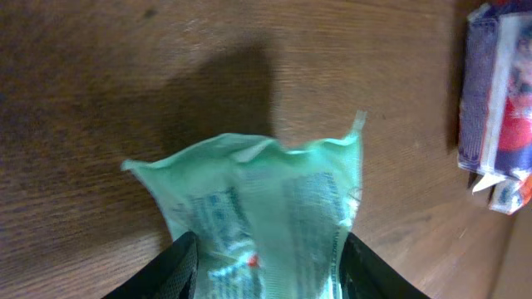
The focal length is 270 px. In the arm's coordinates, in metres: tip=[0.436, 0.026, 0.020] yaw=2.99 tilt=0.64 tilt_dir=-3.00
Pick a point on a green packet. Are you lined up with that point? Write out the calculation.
Green packet: pixel (264, 198)
Where the gripper would land if it went straight down: (263, 247)
Error right in the image: about 0.001 m
Error up in the image: about 0.018 m
Image right, in the arm's axes = (cos(yaw), sin(yaw)) = (cos(2.99), sin(2.99)) = (-0.989, 0.151)
Image up, in the arm's axes = (-sin(yaw), cos(yaw)) = (-0.151, -0.989)
Move = error right * image right + error up * image up = 0.001 * (-0.989, 0.151) + 0.018 * (-0.151, -0.989) = (-0.004, -0.018) m
Target = tip + move = (0.436, 0.026) + (-0.004, -0.018) = (0.432, 0.008) m
Distance to move = sqrt((-0.004)^2 + (-0.018)^2) = 0.018 m
Lined up (within 0.02 m)? 0.018 < 0.02, so yes
